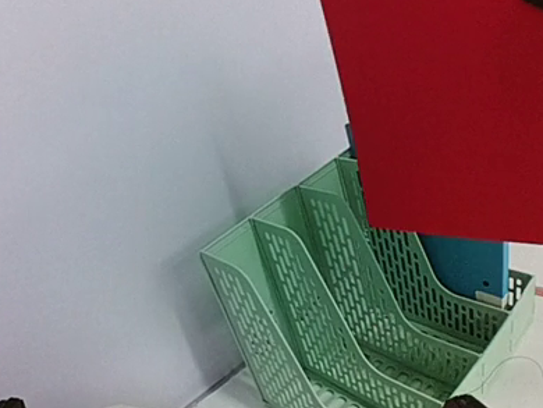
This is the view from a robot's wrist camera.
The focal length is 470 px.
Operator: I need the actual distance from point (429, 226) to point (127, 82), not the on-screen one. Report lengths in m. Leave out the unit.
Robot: 0.389
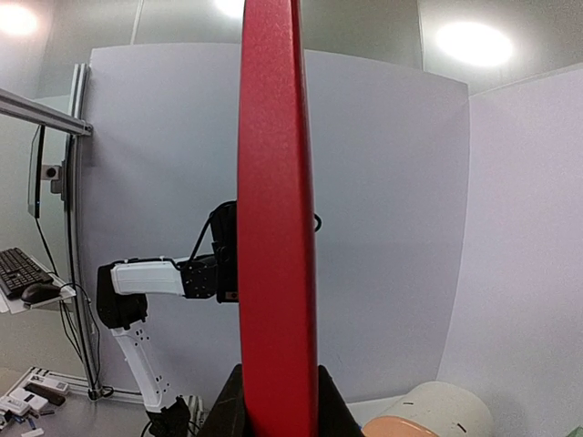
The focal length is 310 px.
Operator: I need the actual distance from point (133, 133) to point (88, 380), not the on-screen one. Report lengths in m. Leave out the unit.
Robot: 0.676
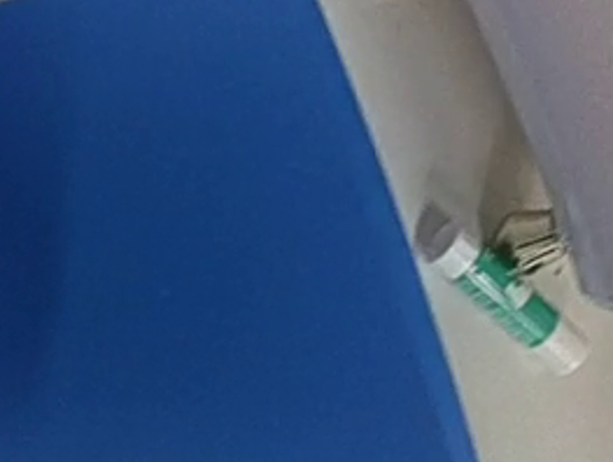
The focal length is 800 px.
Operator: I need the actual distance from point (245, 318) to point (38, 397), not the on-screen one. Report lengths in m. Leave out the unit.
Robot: 0.072
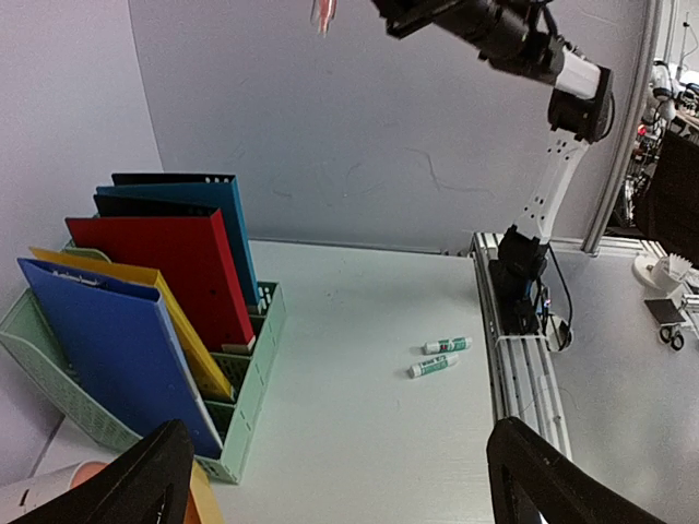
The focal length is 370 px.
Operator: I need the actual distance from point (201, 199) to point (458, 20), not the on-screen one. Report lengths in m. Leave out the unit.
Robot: 0.363
